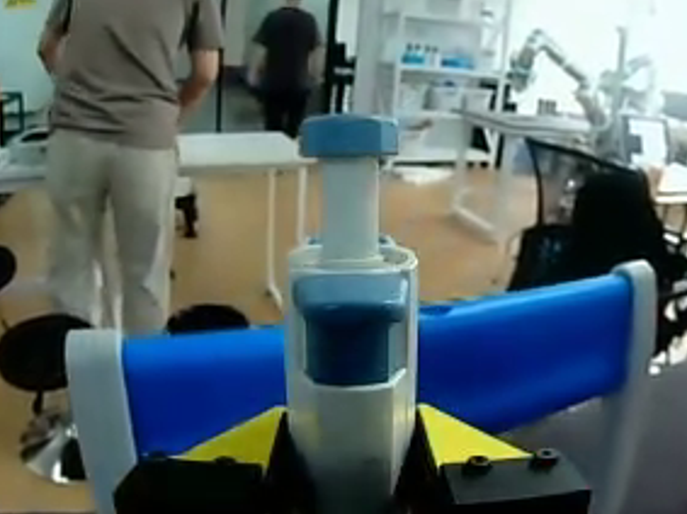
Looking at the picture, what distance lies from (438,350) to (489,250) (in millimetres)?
2920

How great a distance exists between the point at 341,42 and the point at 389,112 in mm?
1695

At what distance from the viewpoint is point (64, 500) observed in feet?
3.837

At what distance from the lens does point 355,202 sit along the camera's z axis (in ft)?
0.293

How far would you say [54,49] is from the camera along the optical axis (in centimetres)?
124.0

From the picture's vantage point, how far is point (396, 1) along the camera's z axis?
4270 mm

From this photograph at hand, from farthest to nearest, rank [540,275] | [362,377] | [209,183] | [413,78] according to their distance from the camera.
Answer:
[413,78]
[209,183]
[540,275]
[362,377]

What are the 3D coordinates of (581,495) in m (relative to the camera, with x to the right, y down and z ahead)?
(0.036, 0.038, 0.068)

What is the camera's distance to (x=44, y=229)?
2792 millimetres

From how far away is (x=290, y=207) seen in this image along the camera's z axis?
133.55 inches

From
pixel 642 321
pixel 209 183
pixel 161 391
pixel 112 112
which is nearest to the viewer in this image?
pixel 161 391

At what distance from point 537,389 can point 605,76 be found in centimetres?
328.5

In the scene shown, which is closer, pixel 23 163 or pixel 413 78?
pixel 23 163

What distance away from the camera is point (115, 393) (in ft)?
0.553

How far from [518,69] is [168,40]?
207.1cm

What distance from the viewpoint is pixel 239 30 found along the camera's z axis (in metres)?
5.200

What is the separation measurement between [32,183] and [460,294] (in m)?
1.941

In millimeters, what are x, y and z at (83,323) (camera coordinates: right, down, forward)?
(-744, 202, 1344)

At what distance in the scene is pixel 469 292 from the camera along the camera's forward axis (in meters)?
2.524

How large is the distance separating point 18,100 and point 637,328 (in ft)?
14.677

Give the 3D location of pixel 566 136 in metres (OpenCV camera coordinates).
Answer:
(1.352, -0.709, 2.853)

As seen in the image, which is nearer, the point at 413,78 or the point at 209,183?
the point at 209,183

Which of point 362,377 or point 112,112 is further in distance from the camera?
point 112,112
